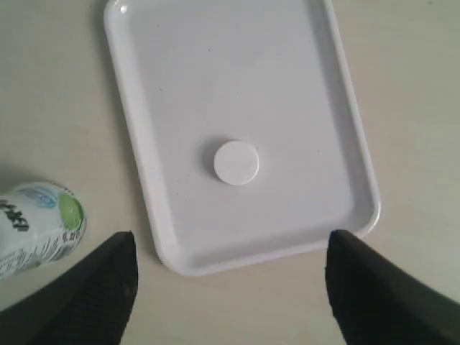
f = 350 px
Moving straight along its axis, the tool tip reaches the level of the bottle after 11.8 cm.
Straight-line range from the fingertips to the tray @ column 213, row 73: 22.7 cm.
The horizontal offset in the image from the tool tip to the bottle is 12.9 cm left.
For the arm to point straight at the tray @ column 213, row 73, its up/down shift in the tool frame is 3.4 cm up.
